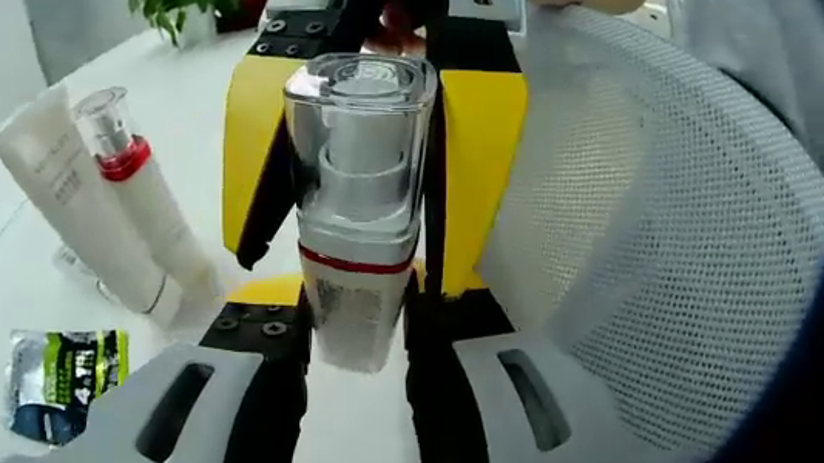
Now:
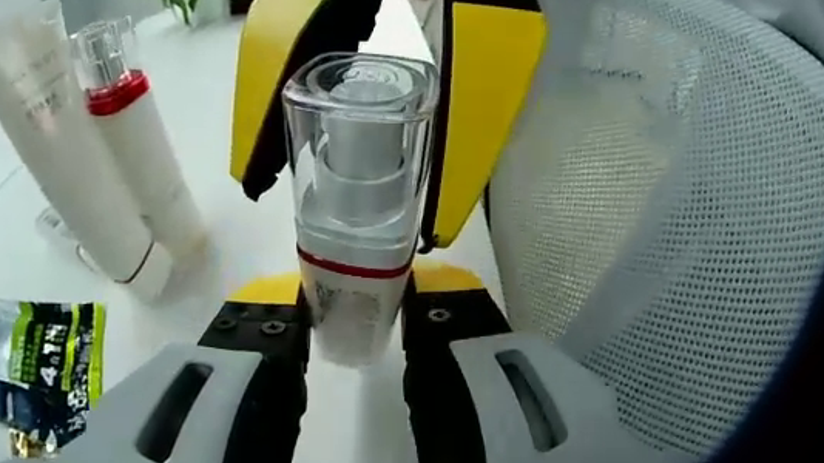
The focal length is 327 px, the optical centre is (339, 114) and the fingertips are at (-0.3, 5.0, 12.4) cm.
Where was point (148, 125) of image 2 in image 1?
[154, 186]
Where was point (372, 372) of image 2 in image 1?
[375, 375]
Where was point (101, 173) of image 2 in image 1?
[118, 232]
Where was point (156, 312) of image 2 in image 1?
[171, 334]
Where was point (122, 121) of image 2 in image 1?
[132, 185]
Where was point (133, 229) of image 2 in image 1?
[148, 270]
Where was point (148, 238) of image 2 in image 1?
[161, 275]
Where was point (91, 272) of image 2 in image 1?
[112, 304]
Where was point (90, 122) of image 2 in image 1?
[104, 187]
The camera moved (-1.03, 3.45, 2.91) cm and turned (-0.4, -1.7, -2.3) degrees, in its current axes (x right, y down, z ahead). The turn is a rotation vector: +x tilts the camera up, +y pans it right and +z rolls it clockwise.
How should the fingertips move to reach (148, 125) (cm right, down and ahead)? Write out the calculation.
Same point in image 1: (154, 186)
Lens distortion: too large to triangulate
Depth by eye ≈ 16.7 cm
Right of the camera ≈ -11.1 cm
Down from the camera ≈ 0.7 cm
Offset = (right, down, depth) − fingertips = (-11.1, 0.7, 16.7) − (-0.3, 5.0, 12.4) = (-10.8, -4.3, 4.3) cm
Between the fingers? no
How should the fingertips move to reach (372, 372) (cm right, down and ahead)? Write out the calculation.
Same point in image 1: (375, 375)
Lens distortion: too large to triangulate
Depth by eye ≈ 13.0 cm
Right of the camera ≈ 1.7 cm
Down from the camera ≈ 13.4 cm
Offset = (right, down, depth) − fingertips = (1.7, 13.4, 13.0) − (-0.3, 5.0, 12.4) = (2.0, 8.4, 0.6) cm
Between the fingers? no
